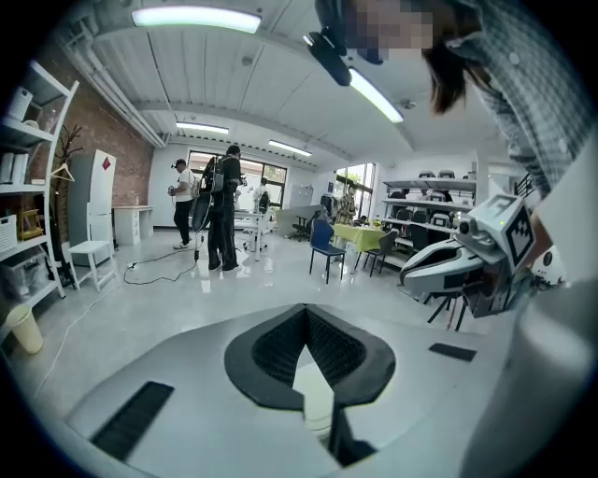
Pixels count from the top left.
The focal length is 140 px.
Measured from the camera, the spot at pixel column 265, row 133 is 3.19m away.
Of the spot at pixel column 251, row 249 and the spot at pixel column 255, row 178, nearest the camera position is the spot at pixel column 251, row 249.
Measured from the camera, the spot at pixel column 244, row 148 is 3.98m away.
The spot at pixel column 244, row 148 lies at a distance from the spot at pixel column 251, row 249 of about 3.47m.
